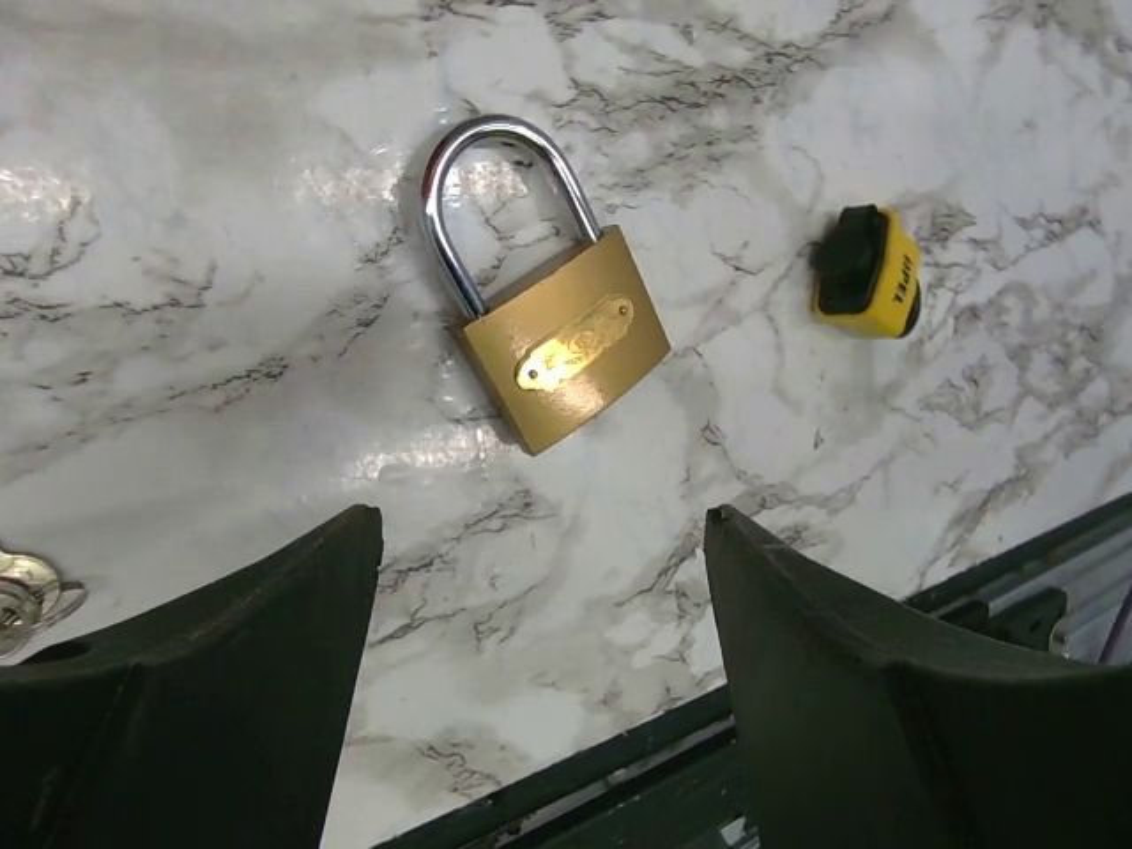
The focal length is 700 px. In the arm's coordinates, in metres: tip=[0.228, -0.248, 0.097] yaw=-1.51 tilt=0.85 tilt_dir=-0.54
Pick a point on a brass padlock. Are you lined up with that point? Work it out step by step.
Brass padlock: pixel (556, 352)
Going straight down, the gripper lands at: (404, 445)
Offset right in the image ≈ 0.046 m
Offset up in the image ≈ 0.028 m
Image right, in the arm's axes = (cos(yaw), sin(yaw)) = (cos(-1.51), sin(-1.51)) = (0.061, -0.998)
Image up, in the arm's axes = (-sin(yaw), cos(yaw)) = (0.998, 0.061)
Move = offset right × image right + offset up × image up = 0.046 × (0.061, -0.998) + 0.028 × (0.998, 0.061) = (0.031, -0.044) m
Target = tip + move = (0.228, -0.248) + (0.031, -0.044) = (0.259, -0.292) m
Distance to move = √(0.031² + (-0.044)²) = 0.054 m
Lined up (within 0.02 m)? 0.054 ≥ 0.02, so no
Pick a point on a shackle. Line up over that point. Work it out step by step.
Shackle: pixel (473, 131)
Going straight down, the gripper lands at: (404, 445)
Offset right in the image ≈ 0.024 m
Offset up in the image ≈ 0.095 m
Image right, in the arm's axes = (cos(yaw), sin(yaw)) = (cos(-1.51), sin(-1.51)) = (0.061, -0.998)
Image up, in the arm's axes = (-sin(yaw), cos(yaw)) = (0.998, 0.061)
Move = offset right × image right + offset up × image up = 0.024 × (0.061, -0.998) + 0.095 × (0.998, 0.061) = (0.096, -0.018) m
Target = tip + move = (0.228, -0.248) + (0.096, -0.018) = (0.324, -0.266) m
Distance to move = √(0.096² + (-0.018)²) = 0.098 m
Already lined up (within 0.02 m)? 0.098 ≥ 0.02, so no
